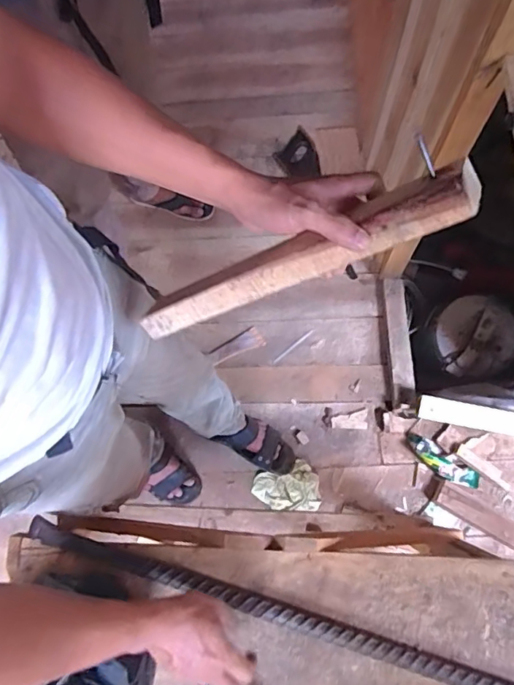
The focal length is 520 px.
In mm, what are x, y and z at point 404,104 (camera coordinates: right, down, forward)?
(308, -499, 1092)

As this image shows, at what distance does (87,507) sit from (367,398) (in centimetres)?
86.0

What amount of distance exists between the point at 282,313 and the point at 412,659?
0.916 m

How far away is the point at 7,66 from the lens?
362 mm

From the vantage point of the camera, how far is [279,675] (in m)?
0.652

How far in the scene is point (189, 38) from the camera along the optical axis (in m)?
1.767

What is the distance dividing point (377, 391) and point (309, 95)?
951mm

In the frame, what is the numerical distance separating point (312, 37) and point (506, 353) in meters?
1.174

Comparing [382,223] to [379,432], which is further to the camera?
[379,432]

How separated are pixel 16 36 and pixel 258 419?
1078mm

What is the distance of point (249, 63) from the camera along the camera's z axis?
173.4cm

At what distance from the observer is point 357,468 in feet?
4.335

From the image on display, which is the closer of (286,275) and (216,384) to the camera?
(286,275)

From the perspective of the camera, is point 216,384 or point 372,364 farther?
point 372,364

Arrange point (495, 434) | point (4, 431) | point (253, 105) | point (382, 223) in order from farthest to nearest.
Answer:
point (253, 105) → point (495, 434) → point (382, 223) → point (4, 431)

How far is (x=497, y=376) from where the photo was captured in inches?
60.89

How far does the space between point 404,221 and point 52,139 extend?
28.5 cm

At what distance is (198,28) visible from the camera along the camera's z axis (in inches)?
70.62

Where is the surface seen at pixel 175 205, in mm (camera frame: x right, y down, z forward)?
(-236, -398, 1514)

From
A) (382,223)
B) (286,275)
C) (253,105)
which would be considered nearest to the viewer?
(382,223)

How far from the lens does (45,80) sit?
378 millimetres

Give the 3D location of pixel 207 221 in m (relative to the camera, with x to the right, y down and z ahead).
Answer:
(-0.145, -0.355, 1.531)

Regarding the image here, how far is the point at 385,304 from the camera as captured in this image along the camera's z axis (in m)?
1.441
